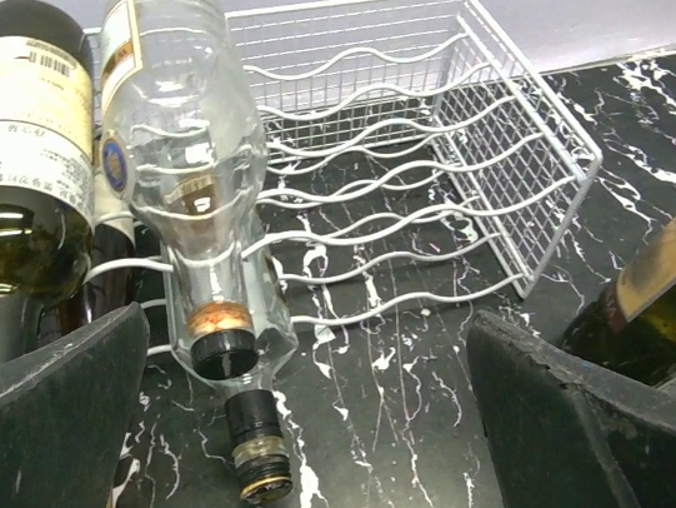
### Is the spot at pixel (90,444) nearer the camera than the spot at pixel (126,14) is?
Yes

### Quick one: the spot at pixel (193,160) or the spot at pixel (499,273), which is farther out from the camera?
spot at pixel (499,273)

### Can you measure the spot at pixel (576,399) to the spot at pixel (186,150) (centimetres)? Just the number.
22.4

### In terms of depth, which comes first from the camera: the spot at pixel (576,399) or the spot at pixel (186,150)?
spot at pixel (576,399)

### what's the real distance the spot at pixel (193,160) to the spot at pixel (499,273)
I need it in centimetres. Just the number.
27.5

### How far is the spot at pixel (476,104) from where the picture was taken (centimetres)? Just the number.
58.2

